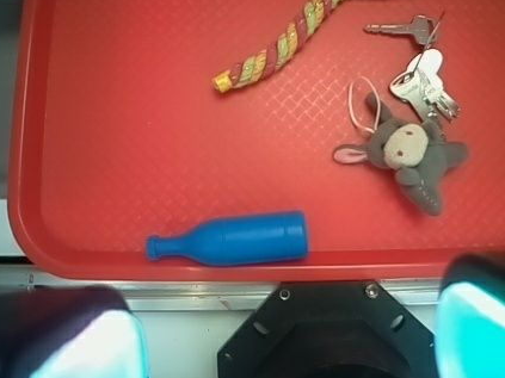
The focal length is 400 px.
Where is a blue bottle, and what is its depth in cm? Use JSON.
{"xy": [231, 241], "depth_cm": 25.8}
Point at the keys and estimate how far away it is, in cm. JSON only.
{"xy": [422, 76], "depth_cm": 29.4}
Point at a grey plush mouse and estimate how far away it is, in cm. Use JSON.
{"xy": [410, 155], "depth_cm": 25.9}
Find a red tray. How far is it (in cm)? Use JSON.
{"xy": [254, 160], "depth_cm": 29.1}
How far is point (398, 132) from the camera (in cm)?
26.4
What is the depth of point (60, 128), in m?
0.29
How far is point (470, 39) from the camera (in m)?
0.30
